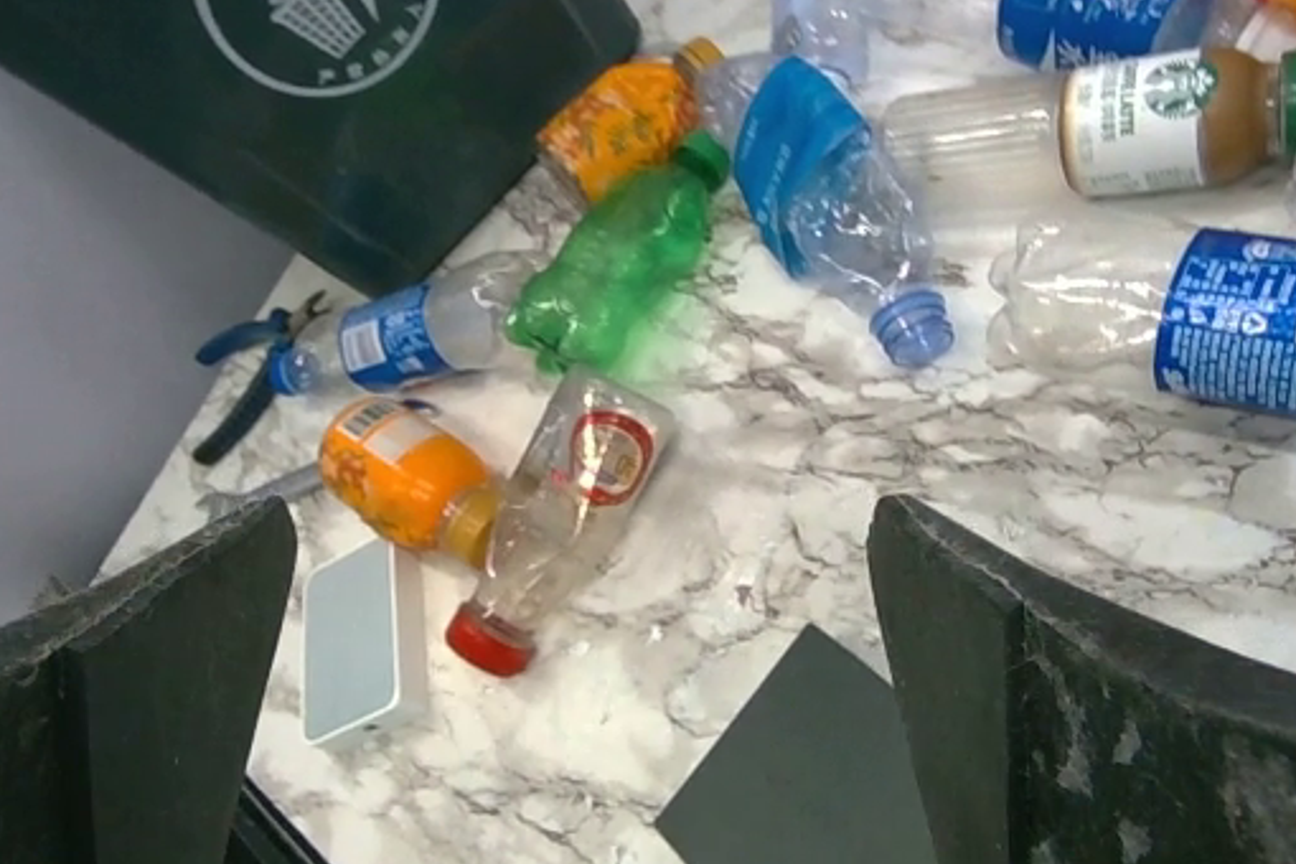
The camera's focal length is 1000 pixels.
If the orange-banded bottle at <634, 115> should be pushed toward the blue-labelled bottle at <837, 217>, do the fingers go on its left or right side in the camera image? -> left
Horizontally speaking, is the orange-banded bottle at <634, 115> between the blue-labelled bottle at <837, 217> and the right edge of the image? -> no
